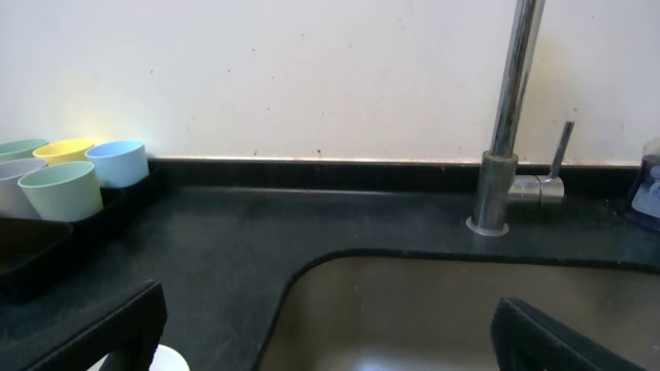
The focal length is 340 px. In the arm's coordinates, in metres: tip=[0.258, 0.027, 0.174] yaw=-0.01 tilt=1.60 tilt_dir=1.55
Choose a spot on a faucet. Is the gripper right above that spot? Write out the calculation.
Faucet: at (505, 187)
Where the gripper would land: below the picture
Gap right in the picture ≈ 0.187 m
Gap up in the picture ≈ 0.270 m
Picture right, in the arm's axes = (cos(yaw), sin(yaw)) = (cos(-0.01), sin(-0.01)) = (1.000, -0.010)
Picture up, in the arm's axes = (-sin(yaw), cos(yaw)) = (0.010, 1.000)
Move = gap right * picture right + gap up * picture up = 0.187 * (1.000, -0.010) + 0.270 * (0.010, 1.000) = (0.190, 0.268) m
Target = tip + move = (0.258, 0.027) + (0.190, 0.268) = (0.448, 0.295) m
Length of the move = sqrt(0.190^2 + 0.268^2) = 0.329 m
Lined up (within 0.02 m)? 0.329 >= 0.02, so no
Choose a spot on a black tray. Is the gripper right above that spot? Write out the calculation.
Black tray: at (54, 237)
Where the gripper would land: below the picture
Gap right in the picture ≈ -0.332 m
Gap up in the picture ≈ 0.245 m
Picture right, in the arm's axes = (cos(yaw), sin(yaw)) = (cos(-0.01), sin(-0.01)) = (1.000, -0.010)
Picture up, in the arm's axes = (-sin(yaw), cos(yaw)) = (0.010, 1.000)
Move = gap right * picture right + gap up * picture up = -0.332 * (1.000, -0.010) + 0.245 * (0.010, 1.000) = (-0.330, 0.248) m
Target = tip + move = (0.258, 0.027) + (-0.330, 0.248) = (-0.072, 0.275) m
Length of the move = sqrt((-0.330)^2 + 0.248^2) = 0.413 m
Lined up (within 0.02 m)? 0.413 >= 0.02, so no
